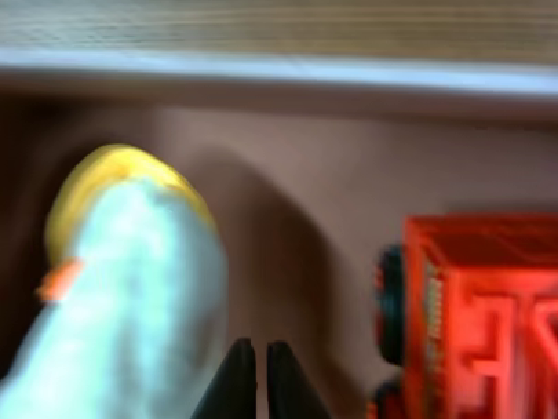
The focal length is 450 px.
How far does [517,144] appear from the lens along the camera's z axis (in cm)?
13.1

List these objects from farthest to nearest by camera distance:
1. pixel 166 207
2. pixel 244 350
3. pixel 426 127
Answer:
pixel 426 127 → pixel 166 207 → pixel 244 350

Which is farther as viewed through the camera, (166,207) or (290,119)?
(290,119)

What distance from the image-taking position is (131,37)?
14.7cm

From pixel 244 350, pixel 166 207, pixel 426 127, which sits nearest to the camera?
pixel 244 350

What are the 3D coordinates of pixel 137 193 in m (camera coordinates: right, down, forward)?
(-0.035, -0.004, 0.109)

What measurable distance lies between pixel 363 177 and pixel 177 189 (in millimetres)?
59

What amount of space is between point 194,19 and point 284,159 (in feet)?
0.177

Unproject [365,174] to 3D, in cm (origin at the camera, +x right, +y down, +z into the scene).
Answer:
(2.7, -1.1, 14.0)

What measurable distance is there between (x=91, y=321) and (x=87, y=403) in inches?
0.66

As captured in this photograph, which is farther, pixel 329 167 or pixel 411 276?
pixel 329 167

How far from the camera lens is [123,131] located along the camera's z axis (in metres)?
0.151

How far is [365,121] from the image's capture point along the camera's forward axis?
0.451 ft

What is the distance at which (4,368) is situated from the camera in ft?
0.450

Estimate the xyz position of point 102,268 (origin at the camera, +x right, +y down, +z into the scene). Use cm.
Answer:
(-4.1, 1.3, 10.2)

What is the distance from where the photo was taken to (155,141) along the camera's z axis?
15.0cm

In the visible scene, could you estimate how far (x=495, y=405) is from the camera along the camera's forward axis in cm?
7.7

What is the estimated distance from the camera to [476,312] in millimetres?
76

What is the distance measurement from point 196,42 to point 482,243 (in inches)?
4.16

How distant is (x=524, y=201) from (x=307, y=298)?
0.072 m

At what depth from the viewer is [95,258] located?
4.07 inches

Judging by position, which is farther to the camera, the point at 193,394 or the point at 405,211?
the point at 405,211
